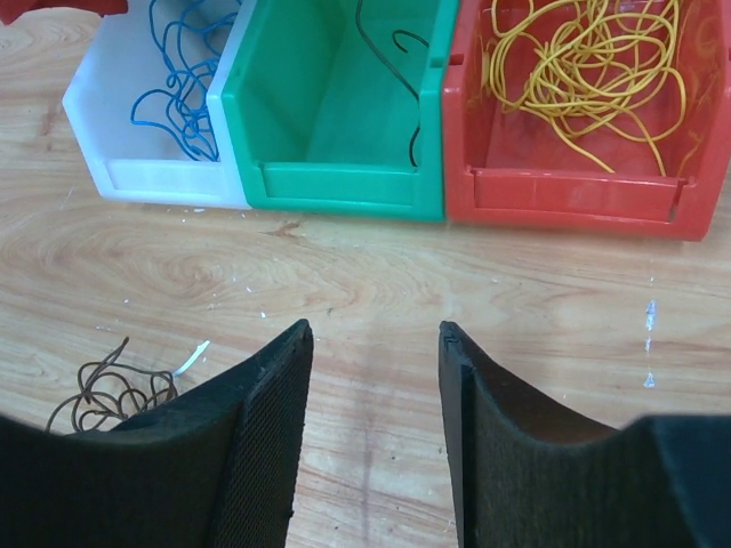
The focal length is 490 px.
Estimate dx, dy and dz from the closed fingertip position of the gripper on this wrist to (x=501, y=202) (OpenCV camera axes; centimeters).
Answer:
(6.4, -5.4, 8.8)

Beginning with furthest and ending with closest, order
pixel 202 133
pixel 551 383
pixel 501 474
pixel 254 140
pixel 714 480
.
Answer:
pixel 202 133 > pixel 254 140 > pixel 551 383 > pixel 501 474 > pixel 714 480

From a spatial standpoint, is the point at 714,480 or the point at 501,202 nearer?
the point at 714,480

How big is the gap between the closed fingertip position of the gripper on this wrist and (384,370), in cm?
12.2

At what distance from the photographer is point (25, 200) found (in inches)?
16.54

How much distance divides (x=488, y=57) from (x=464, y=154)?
0.06m

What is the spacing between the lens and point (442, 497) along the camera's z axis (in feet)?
0.77

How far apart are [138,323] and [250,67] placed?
18.2 cm

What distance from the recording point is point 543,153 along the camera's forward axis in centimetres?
27.4

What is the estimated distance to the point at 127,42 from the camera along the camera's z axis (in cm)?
33.7

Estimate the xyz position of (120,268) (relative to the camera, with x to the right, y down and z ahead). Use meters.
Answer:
(-0.173, -0.004, 0.358)

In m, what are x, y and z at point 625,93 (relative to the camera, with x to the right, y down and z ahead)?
(0.132, -0.092, 0.238)

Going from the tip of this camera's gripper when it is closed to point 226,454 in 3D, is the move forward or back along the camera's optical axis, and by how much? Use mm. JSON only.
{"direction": "back", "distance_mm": 71}

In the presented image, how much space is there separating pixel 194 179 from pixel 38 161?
21.9 centimetres

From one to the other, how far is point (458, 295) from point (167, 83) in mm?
269

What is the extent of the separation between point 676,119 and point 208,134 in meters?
0.30

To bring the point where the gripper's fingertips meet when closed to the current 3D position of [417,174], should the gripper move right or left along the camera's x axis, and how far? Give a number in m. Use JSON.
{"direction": "right", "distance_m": 0.023}

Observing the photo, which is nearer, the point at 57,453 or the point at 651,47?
the point at 57,453

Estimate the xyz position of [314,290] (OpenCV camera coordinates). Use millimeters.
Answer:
(-30, 10, 299)

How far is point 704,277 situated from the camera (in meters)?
0.23

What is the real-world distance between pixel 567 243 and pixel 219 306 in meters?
0.21

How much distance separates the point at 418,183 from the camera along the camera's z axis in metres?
0.25

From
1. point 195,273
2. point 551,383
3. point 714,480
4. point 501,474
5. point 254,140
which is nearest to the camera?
point 714,480

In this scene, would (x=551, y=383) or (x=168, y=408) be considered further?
(x=551, y=383)

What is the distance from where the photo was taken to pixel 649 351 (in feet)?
0.74

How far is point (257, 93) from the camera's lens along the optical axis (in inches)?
10.92

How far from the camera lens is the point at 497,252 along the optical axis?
0.27 m
